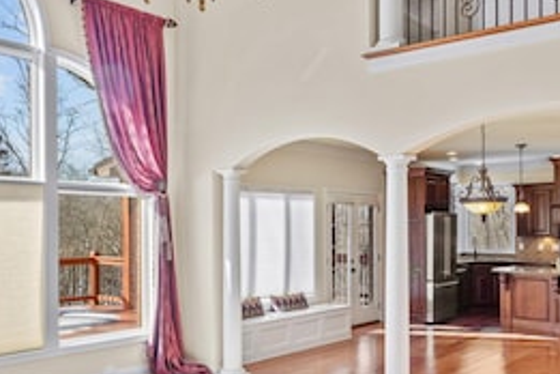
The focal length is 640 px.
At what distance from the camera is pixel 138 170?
20.7 ft

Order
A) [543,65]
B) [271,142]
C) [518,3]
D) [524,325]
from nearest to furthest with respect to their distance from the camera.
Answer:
[543,65] → [271,142] → [518,3] → [524,325]

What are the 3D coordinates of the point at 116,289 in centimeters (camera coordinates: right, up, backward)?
(-174, -108, -659)

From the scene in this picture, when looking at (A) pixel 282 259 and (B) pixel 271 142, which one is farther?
(A) pixel 282 259

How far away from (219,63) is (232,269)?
85.1 inches

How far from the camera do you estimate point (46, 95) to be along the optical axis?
224 inches

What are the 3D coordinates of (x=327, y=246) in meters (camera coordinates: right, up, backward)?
(0.62, -0.83, -9.06)

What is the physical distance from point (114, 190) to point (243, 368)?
7.88 ft

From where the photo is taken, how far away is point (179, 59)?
22.8 ft

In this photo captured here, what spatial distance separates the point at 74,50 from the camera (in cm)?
591

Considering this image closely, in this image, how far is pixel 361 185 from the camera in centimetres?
993

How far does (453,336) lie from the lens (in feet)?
30.2

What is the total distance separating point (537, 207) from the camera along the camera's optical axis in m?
11.7

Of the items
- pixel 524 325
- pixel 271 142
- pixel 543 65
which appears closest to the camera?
pixel 543 65

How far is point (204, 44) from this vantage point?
22.3 ft

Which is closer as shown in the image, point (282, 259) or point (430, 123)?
point (430, 123)

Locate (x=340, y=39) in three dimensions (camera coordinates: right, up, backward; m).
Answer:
(0.52, 1.33, -5.87)

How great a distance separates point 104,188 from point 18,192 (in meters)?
0.93

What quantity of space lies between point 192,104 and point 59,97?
4.92ft

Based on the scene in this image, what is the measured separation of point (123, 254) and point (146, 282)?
385 mm

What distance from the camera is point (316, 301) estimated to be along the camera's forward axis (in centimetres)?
883

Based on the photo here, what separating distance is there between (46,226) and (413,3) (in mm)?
4251
